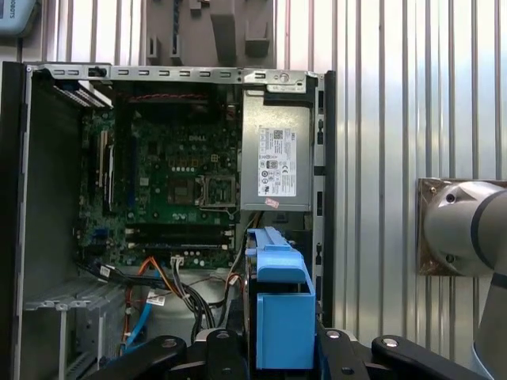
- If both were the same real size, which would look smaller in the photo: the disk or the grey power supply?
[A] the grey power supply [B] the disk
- A
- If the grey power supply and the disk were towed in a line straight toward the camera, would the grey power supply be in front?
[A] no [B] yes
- A
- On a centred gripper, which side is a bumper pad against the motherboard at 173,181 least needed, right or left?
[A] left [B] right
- B
